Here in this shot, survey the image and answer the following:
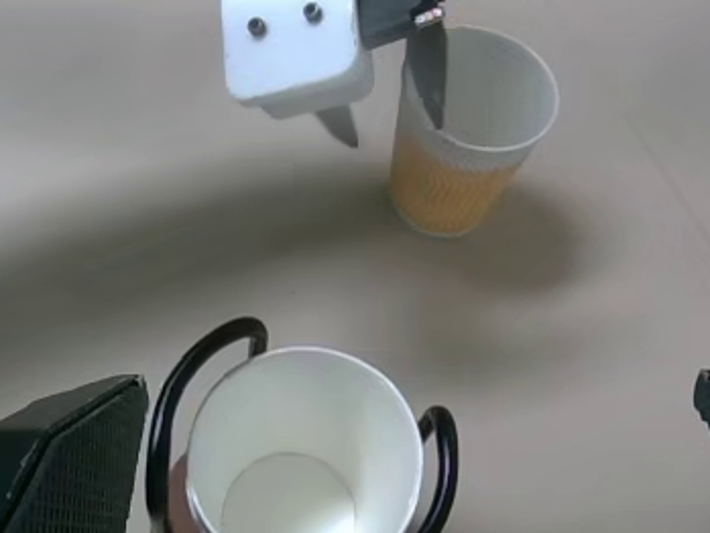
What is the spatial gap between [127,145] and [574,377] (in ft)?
0.866

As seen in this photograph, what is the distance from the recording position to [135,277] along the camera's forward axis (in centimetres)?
39.4

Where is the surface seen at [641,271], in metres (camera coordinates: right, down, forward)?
(0.160, 0.003, 0.448)

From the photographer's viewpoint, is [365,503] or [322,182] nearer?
[365,503]

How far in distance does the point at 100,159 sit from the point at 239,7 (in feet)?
0.649

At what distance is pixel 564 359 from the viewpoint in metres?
0.411

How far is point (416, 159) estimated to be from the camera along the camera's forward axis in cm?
38.4

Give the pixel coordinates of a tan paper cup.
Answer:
[470, 141]

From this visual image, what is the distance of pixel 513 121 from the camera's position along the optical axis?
39.1 cm

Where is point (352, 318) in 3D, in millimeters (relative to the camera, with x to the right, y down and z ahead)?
(-1, 26, 401)

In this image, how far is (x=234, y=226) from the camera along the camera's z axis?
416 mm

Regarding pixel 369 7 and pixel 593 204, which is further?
pixel 593 204

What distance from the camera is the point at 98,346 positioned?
1.224ft

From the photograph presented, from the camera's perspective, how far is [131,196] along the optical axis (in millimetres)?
417

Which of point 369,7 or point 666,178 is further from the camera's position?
point 666,178

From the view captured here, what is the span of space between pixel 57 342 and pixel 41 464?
12.66 inches

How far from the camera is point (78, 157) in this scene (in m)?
0.424

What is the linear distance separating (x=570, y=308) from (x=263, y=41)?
0.801 ft
